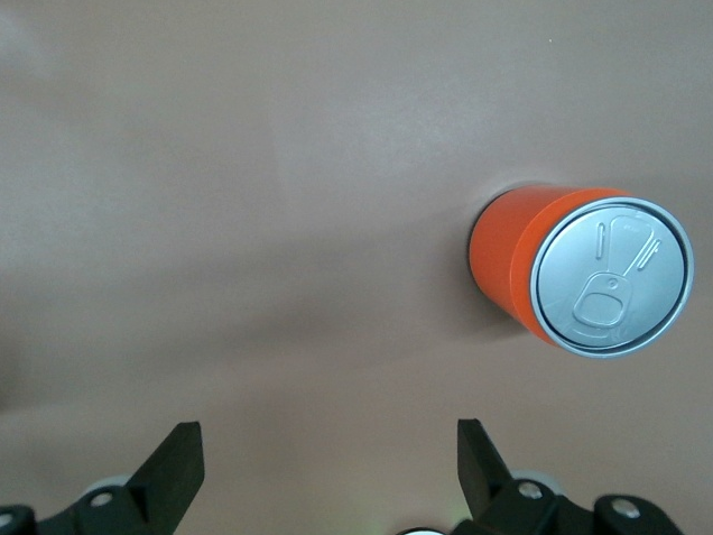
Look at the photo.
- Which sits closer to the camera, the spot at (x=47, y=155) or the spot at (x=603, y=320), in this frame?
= spot at (x=603, y=320)
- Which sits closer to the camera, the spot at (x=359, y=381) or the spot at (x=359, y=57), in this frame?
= spot at (x=359, y=57)
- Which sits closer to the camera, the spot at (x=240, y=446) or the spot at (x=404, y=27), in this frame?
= spot at (x=404, y=27)
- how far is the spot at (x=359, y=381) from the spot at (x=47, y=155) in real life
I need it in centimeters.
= 54.4
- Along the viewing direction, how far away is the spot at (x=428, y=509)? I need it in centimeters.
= 71.1
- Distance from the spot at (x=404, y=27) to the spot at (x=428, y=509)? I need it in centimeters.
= 72.9
